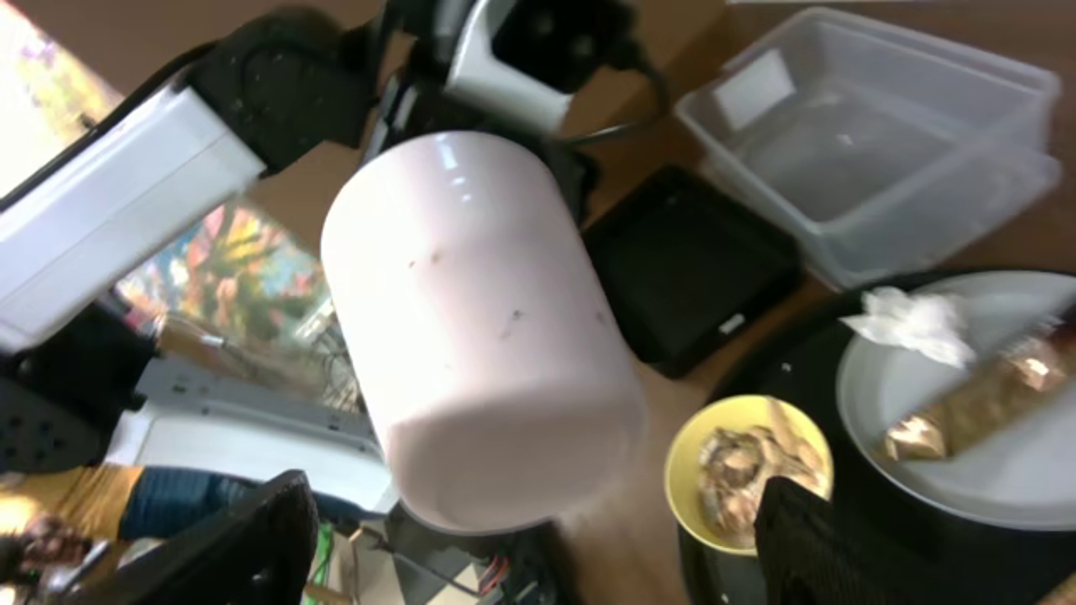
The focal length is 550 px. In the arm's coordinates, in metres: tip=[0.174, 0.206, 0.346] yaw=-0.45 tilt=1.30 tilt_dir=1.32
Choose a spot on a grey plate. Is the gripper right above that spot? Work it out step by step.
Grey plate: pixel (1006, 484)
Going straight down, the gripper lands: below the image
Offset right in the image ≈ 0.112 m
Offset up in the image ≈ 0.123 m
Image right, in the arm's axes = (cos(yaw), sin(yaw)) = (cos(-0.45), sin(-0.45)) = (0.900, -0.435)
Image up, in the arm's axes = (-sin(yaw), cos(yaw)) = (0.435, 0.900)
Move = offset right · image right + offset up · image up = 0.112 · (0.900, -0.435) + 0.123 · (0.435, 0.900) = (0.154, 0.062) m
Goal = tip + move = (0.174, 0.206) + (0.154, 0.062) = (0.328, 0.268) m
Length of the move = √(0.154² + 0.062²) = 0.166 m
Lined up (within 0.02 m)? 0.166 ≥ 0.02, so no
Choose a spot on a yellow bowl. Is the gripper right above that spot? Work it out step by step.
Yellow bowl: pixel (737, 412)
Going straight down, the gripper lands: below the image
Offset right in the image ≈ -0.026 m
Offset up in the image ≈ 0.214 m
Image right, in the arm's axes = (cos(yaw), sin(yaw)) = (cos(-0.45), sin(-0.45)) = (0.900, -0.435)
Image up, in the arm's axes = (-sin(yaw), cos(yaw)) = (0.435, 0.900)
Move = offset right · image right + offset up · image up = -0.026 · (0.900, -0.435) + 0.214 · (0.435, 0.900) = (0.070, 0.204) m
Goal = tip + move = (0.174, 0.206) + (0.070, 0.204) = (0.244, 0.410) m
Length of the move = √(0.070² + 0.204²) = 0.216 m
Lined up (within 0.02 m)? 0.216 ≥ 0.02, so no
